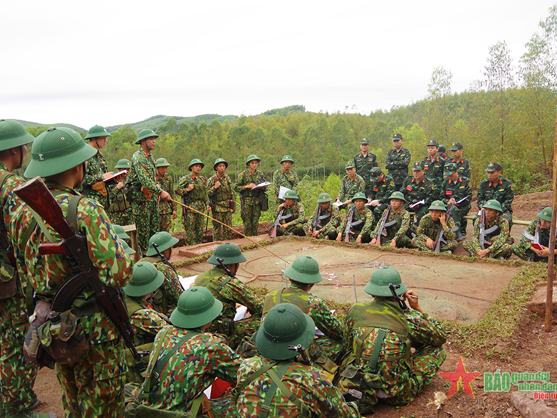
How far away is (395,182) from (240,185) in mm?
4310

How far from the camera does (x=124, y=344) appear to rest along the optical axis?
9.38 feet

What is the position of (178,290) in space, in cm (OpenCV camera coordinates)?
(-107, 87, 424)

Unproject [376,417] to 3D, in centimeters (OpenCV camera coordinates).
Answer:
(78, 166, 323)

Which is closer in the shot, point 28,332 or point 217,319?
point 28,332

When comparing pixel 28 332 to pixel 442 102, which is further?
pixel 442 102

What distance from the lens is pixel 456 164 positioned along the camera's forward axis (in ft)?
31.5

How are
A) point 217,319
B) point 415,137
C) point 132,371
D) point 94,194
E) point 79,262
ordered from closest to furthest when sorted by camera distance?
point 79,262 → point 132,371 → point 217,319 → point 94,194 → point 415,137

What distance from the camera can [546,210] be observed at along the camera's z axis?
21.9ft

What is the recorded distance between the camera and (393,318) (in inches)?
133

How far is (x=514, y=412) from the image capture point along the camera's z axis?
2.97 m

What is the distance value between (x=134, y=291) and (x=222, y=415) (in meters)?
1.33

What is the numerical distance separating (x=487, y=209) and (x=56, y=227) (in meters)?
7.27

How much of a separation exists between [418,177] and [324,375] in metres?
7.76

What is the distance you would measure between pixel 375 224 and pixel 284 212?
216cm

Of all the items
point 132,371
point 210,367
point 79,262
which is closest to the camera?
point 79,262

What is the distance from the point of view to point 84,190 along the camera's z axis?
20.2 feet

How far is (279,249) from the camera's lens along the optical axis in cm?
835

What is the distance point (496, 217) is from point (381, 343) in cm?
532

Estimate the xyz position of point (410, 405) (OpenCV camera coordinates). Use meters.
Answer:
(1.09, 1.62, 3.35)

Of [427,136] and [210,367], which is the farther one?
[427,136]

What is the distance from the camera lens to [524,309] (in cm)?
476

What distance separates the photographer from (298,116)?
50837 mm
